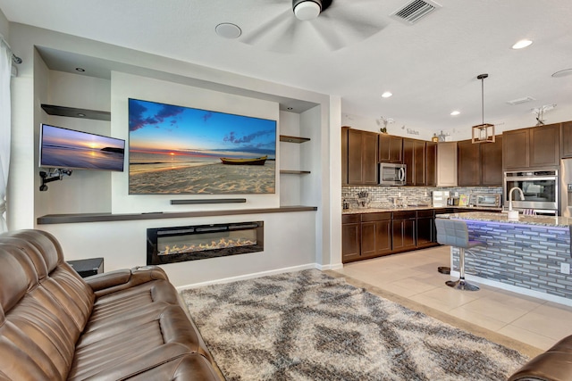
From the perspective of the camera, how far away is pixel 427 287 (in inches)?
139

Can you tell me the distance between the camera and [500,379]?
1741mm

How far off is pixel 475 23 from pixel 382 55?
89cm

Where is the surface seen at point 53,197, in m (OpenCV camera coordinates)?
(-2.68, 0.08, 3.11)

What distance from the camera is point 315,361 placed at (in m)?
1.95

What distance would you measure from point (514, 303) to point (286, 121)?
395cm

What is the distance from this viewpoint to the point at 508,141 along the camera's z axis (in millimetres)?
5465

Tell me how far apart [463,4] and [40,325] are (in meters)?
3.52

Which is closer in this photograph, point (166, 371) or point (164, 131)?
point (166, 371)

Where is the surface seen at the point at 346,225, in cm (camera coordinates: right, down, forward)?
(105, 61, 472)

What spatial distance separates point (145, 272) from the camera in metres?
2.28

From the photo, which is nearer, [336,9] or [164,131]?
[336,9]

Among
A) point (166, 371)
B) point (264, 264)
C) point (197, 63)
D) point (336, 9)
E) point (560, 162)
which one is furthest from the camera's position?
point (560, 162)

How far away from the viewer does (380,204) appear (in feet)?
20.3

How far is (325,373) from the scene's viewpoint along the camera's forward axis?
5.97ft

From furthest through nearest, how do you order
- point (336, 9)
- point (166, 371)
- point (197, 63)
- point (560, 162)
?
point (560, 162) > point (197, 63) > point (336, 9) > point (166, 371)

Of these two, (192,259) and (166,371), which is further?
(192,259)

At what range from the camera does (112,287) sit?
2.10 m

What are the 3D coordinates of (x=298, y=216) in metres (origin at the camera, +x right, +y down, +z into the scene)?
(0.19, 0.41, 4.31)

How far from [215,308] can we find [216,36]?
111 inches

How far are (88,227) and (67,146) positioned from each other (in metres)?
0.89

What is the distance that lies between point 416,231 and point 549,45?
3.68m

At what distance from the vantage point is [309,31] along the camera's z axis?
2625 millimetres
